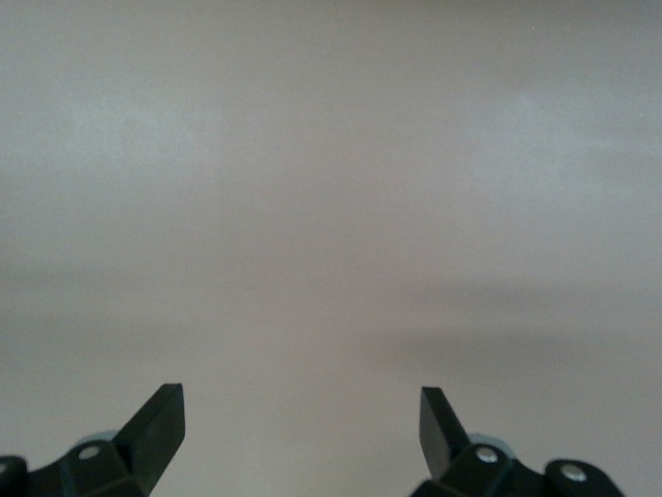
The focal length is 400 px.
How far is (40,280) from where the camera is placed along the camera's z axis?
496 millimetres

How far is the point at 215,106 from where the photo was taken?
0.48 meters

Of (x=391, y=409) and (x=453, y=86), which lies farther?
(x=391, y=409)

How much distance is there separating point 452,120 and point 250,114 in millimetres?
242

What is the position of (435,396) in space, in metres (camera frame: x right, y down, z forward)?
(0.036, 0.050, 0.136)

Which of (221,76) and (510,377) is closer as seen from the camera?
(221,76)

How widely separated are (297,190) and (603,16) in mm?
419

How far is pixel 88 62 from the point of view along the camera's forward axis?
1.534 ft

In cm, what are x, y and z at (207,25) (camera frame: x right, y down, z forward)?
(-14.4, -25.9, 46.6)

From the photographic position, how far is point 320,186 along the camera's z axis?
1.609ft

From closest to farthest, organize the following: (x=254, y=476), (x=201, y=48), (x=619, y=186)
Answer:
(x=201, y=48) < (x=619, y=186) < (x=254, y=476)

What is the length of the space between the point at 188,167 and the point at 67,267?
0.646 ft

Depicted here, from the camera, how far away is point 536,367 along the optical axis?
524 mm

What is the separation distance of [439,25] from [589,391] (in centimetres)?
50.7

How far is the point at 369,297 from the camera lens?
0.51 m

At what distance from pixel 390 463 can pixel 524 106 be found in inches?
19.28

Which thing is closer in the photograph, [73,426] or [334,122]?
[334,122]

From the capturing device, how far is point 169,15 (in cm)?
46.3

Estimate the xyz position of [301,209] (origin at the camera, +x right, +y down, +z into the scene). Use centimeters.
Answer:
(-3.6, -4.8, 49.3)

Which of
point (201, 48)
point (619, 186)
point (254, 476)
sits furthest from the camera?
point (254, 476)

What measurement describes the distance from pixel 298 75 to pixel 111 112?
0.742 ft

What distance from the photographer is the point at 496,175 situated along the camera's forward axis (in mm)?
494

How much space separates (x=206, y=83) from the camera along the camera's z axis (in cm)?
47.3
